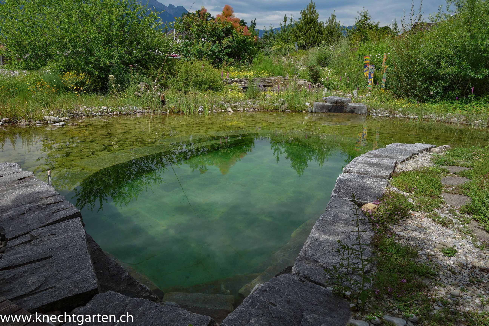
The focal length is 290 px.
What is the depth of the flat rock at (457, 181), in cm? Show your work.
Endpoints: (440, 180), (469, 180)
Real size ≈ 31.8 cm
Size in the image = 469 - 440 = 29 px
Distance from the camera = focal length × real size / size in the image = 290 × 31.8 / 29 = 318.0 cm
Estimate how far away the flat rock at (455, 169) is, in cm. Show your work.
Endpoints: (446, 168), (471, 168)
Real size ≈ 31.6 cm
Size in the image = 471 - 446 = 25 px
Distance from the camera = focal length × real size / size in the image = 290 × 31.6 / 25 = 366.6 cm
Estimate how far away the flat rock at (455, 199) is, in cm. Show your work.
Endpoints: (441, 194), (468, 199)
Real size ≈ 26.7 cm
Size in the image = √((468 - 441)² + (199 - 194)²) = 27 px
Distance from the camera = focal length × real size / size in the image = 290 × 26.7 / 27 = 286.8 cm
